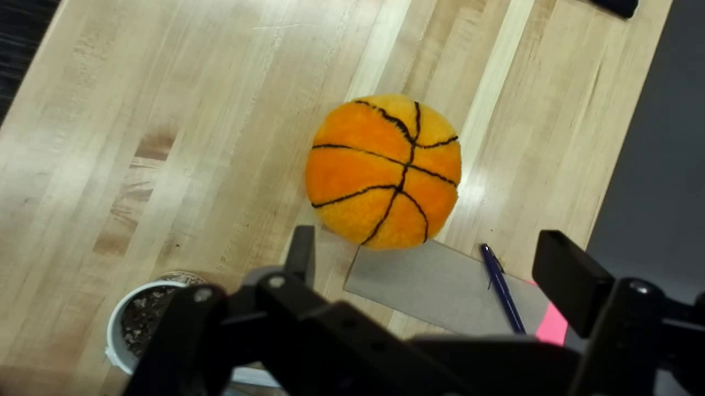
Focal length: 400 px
> The ball width (cm)? Return JSON.
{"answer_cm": 13}
> Need depth of the slim dark blue pen from the camera. [cm] Return JSON.
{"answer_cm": 43}
> What's the distance from my viewpoint to the ball (cm)? Return JSON.
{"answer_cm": 31}
